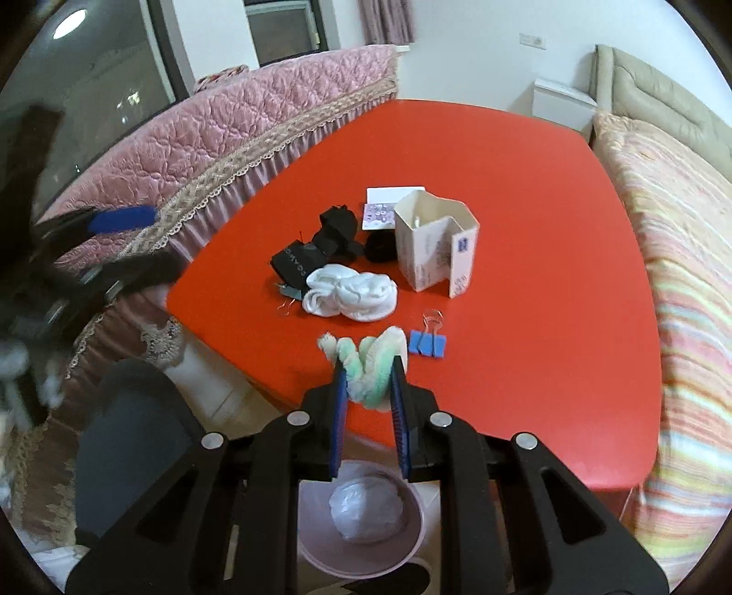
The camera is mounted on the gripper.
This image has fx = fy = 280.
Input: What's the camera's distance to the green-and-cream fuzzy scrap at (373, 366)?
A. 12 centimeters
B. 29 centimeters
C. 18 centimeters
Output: A
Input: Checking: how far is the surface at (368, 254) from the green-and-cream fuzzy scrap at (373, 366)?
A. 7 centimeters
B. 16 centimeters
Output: B
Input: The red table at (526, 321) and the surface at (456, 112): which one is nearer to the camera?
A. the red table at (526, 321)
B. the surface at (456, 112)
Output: A
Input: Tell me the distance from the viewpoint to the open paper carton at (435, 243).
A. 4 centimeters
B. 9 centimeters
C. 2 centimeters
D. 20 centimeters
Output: D
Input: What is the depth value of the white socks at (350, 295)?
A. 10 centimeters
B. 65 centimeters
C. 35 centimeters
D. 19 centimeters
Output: D
